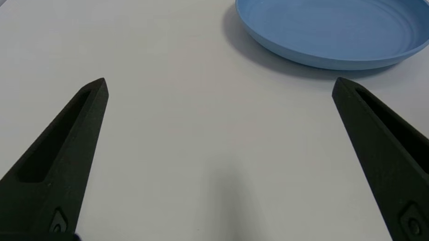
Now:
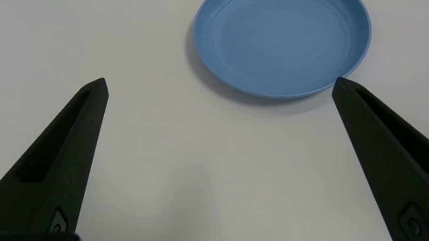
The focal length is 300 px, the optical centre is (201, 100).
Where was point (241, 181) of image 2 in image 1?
[260, 140]
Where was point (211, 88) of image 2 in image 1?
[242, 53]
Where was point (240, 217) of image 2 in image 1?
[251, 178]
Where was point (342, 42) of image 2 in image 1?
[400, 37]
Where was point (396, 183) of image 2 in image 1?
on the gripper
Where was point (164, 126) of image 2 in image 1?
[180, 76]
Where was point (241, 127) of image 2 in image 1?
[270, 91]
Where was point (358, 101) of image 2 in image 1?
on the gripper
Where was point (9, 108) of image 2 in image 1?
[22, 37]
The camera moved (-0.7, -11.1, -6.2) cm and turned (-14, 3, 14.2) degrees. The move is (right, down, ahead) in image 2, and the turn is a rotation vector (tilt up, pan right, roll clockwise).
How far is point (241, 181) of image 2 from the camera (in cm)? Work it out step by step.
In image 1: (260, 140)
Lens distortion: small
With the camera's turn undone = (260, 140) rotated by (14, -3, -14.2) degrees = (243, 53)
Disparity in y = 53 - 181 = -128 px
Pixels from centre = 53 - 100 = -47 px
Depth = (focal length · move down - pixels from centre · move ahead) / disparity = (300 · (-11.1) - (-47) · (-6.2)) / (-128) = (-3330 - 291.4) / (-128) = -3621.4 / (-128) = 28.3 cm
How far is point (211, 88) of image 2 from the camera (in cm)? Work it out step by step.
In image 1: (242, 53)
Lens distortion: small
With the camera's turn undone = (242, 53) rotated by (14, -3, -14.2) degrees = (206, -33)
Disparity in y = -33 - 88 = -121 px
Pixels from centre = -33 - 100 = -133 px
Depth = (focal length · move down - pixels from centre · move ahead) / disparity = (300 · (-11.1) - (-133) · (-6.2)) / (-121) = (-3330 - 824.6) / (-121) = -4154.6 / (-121) = 34.3 cm
